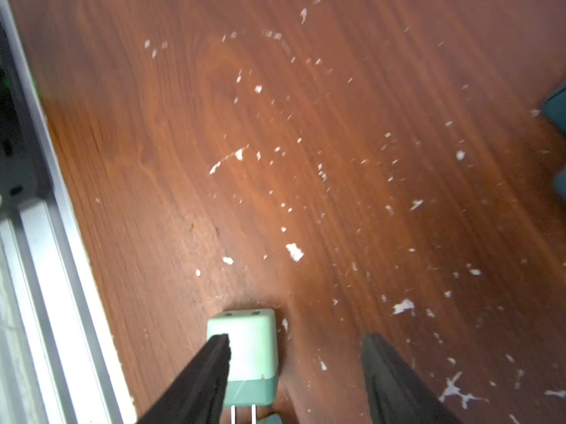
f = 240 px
Compute the depth of the mint plug at [251, 345] in camera coordinates. (in centimeters) Round it.
14 cm.
Compute the depth of the point at [36, 368] in camera coordinates. (in centimeters) Round it.
17 cm.
Compute the depth of the point at [70, 267] in camera coordinates. (in centimeters) Round it.
19 cm.
Compute the depth of the point at [129, 35] in camera coordinates. (in centimeters) Round it.
22 cm.
